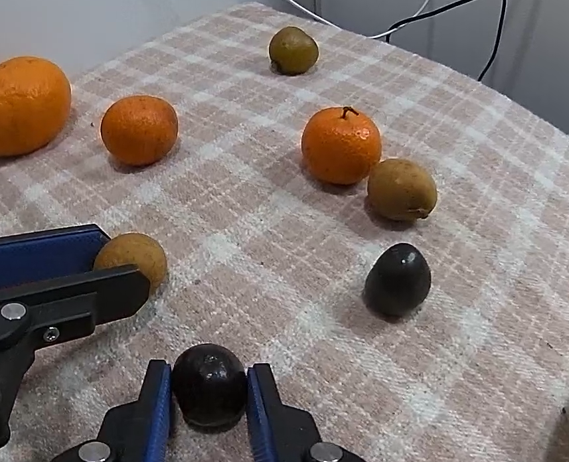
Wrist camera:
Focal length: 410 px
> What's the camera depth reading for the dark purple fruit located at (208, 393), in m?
0.104 m
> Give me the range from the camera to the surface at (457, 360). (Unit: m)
0.133 m
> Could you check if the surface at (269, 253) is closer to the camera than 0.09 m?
Nope
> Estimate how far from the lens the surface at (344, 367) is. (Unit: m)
0.130 m
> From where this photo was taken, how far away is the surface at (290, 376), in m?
0.127 m
